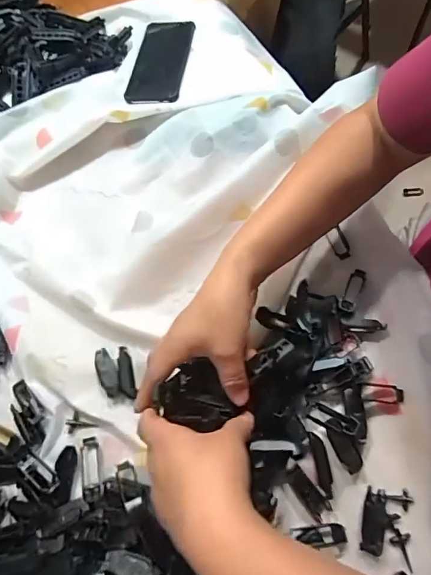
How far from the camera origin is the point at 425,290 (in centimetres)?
41.2

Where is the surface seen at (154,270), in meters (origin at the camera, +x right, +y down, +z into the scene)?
(-0.066, -0.023, 0.475)

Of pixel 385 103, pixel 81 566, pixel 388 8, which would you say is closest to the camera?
pixel 385 103

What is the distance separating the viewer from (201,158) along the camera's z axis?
0.50 meters

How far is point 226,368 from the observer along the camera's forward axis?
341 millimetres

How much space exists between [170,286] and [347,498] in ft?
0.89

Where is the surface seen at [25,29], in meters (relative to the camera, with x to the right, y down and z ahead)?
(-0.267, -0.370, 0.586)

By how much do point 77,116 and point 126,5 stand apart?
0.678 ft

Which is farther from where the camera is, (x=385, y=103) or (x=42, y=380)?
(x=42, y=380)

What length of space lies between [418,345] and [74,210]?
0.43 meters

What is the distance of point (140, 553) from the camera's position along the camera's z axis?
1.284ft

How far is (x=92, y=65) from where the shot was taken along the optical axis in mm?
584

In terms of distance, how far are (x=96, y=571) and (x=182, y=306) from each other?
0.24m

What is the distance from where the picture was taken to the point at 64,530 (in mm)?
423

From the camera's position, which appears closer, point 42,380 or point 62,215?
point 42,380

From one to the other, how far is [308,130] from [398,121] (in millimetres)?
160

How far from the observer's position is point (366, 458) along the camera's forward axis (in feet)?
1.29

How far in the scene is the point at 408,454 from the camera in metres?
0.38

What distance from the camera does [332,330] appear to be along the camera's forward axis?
1.386 feet

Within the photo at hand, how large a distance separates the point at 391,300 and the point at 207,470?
0.26 meters

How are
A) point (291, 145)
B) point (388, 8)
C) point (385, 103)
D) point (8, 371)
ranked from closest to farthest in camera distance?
point (385, 103) < point (291, 145) < point (8, 371) < point (388, 8)

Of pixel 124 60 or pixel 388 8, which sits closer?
pixel 124 60

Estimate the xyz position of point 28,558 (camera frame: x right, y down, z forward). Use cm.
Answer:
(-15.5, 22.7, 40.7)
